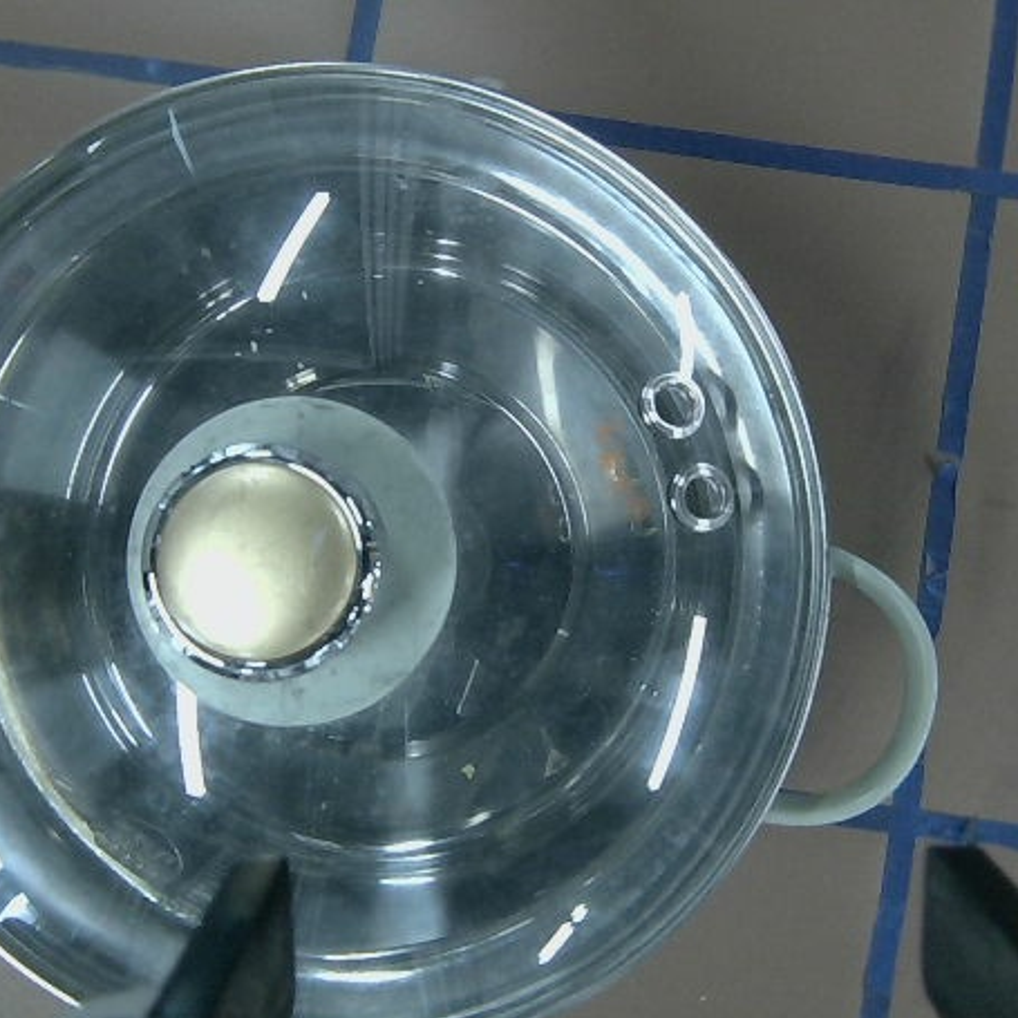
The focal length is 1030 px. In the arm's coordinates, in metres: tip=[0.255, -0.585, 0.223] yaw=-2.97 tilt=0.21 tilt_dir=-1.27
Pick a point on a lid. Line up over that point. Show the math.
Lid: pixel (327, 486)
Where the gripper would land: (580, 748)
Error right in the picture ≈ -0.049 m
Error up in the picture ≈ 0.066 m
Picture right, in the arm's axes = (cos(yaw), sin(yaw)) = (cos(-2.97), sin(-2.97)) = (-0.985, -0.171)
Picture up, in the arm's axes = (-sin(yaw), cos(yaw)) = (0.171, -0.985)
Move = error right · picture right + error up · picture up = -0.049 · (-0.985, -0.171) + 0.066 · (0.171, -0.985) = (0.060, -0.057) m
Target = tip + move = (0.255, -0.585) + (0.060, -0.057) = (0.315, -0.642) m
Length of the move = √(0.060² + (-0.057)²) = 0.083 m
Already lined up (within 0.02 m)? 0.083 ≥ 0.02, so no
